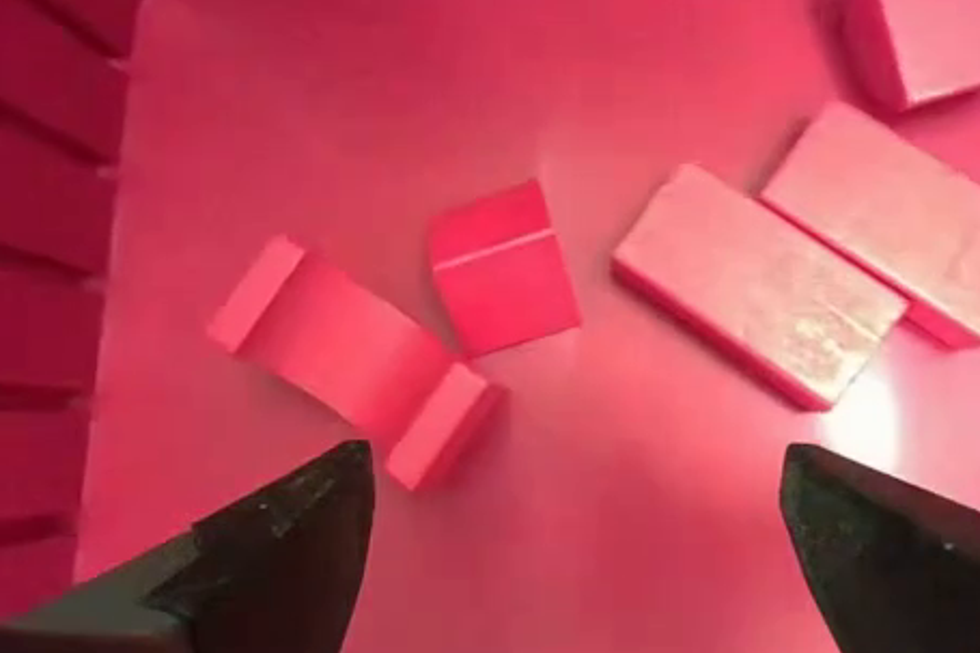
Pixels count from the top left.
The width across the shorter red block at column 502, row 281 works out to 1.2 inches.
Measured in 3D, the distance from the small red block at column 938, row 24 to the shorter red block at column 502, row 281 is 4.6 inches.
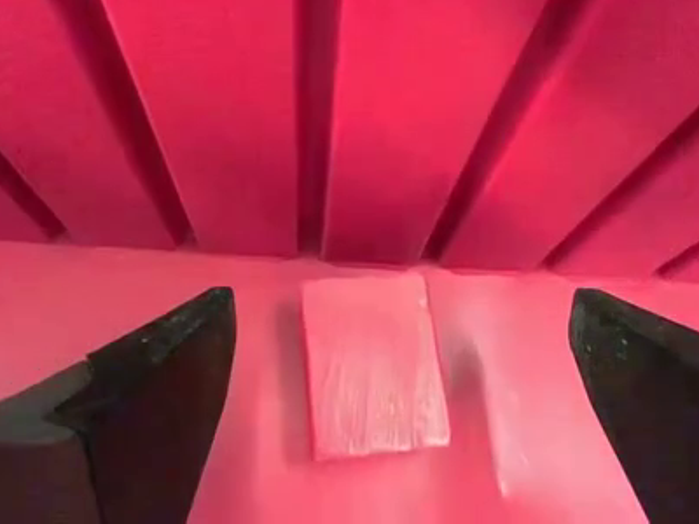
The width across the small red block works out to 1.2 inches.
